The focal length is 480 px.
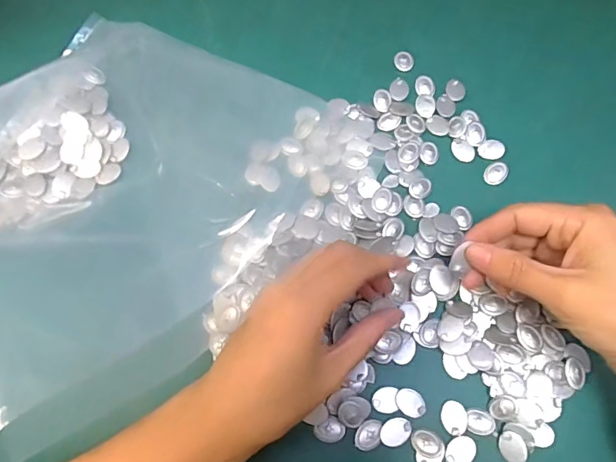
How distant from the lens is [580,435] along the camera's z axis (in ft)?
0.917

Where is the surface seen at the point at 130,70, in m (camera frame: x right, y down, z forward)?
(-0.133, -0.122, 0.376)

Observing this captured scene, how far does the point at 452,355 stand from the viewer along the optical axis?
0.300 metres

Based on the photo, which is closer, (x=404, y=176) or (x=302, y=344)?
(x=302, y=344)

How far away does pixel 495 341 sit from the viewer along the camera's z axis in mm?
298

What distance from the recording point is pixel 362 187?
341 mm

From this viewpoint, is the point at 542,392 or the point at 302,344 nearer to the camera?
the point at 302,344

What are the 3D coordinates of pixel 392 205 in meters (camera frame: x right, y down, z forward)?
(0.060, -0.018, 0.337)

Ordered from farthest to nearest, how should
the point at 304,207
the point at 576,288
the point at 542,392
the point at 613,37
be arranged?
the point at 613,37 > the point at 304,207 > the point at 542,392 > the point at 576,288

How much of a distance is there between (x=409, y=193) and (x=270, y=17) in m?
0.193

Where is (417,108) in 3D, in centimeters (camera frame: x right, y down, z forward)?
(8.4, -9.3, 36.3)

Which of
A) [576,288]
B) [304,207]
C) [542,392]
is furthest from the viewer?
[304,207]

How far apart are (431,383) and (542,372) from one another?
6.8 cm

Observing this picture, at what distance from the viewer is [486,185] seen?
0.341 m

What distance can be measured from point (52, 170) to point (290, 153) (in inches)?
6.66

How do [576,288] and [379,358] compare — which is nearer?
[576,288]

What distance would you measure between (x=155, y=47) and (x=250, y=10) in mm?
85

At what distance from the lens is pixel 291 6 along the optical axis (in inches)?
16.00

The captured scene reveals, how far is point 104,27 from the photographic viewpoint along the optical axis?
1.271 ft

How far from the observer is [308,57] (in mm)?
389

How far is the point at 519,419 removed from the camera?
11.08 inches

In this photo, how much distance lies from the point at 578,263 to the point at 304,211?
6.99 inches

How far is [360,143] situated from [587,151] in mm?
172
